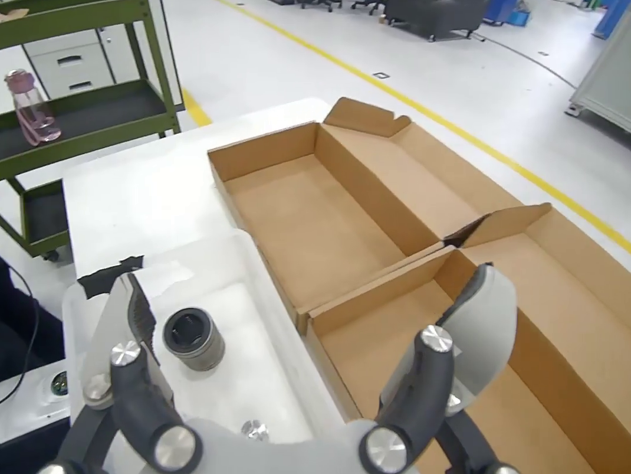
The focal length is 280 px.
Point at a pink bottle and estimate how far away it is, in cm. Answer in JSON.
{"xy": [32, 109], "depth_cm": 85.0}
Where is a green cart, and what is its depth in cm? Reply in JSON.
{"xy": [43, 30], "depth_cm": 63.3}
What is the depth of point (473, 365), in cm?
8.2
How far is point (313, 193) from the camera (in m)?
0.49
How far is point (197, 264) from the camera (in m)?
0.33
